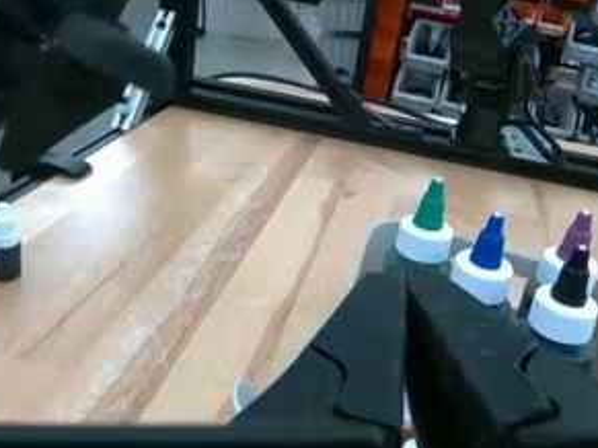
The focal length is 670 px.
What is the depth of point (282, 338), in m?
0.394
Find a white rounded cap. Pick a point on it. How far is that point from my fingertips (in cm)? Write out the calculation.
Where the fingertips would meet: at (401, 287), depth ≈ 10.9 cm
White rounded cap: at (564, 323), depth ≈ 27.9 cm
Ahead = object depth - fingertip depth = 27.9 - 10.9 = 17.0 cm
Right of the fingertips ≈ 8.5 cm
Down from the fingertips ≈ 4.5 cm
Distance = √(ahead² + right² + down²) = √(17.0² + 8.5² + 4.5²) = 19.5 cm
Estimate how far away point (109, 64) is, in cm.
31.6
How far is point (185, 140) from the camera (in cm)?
67.3
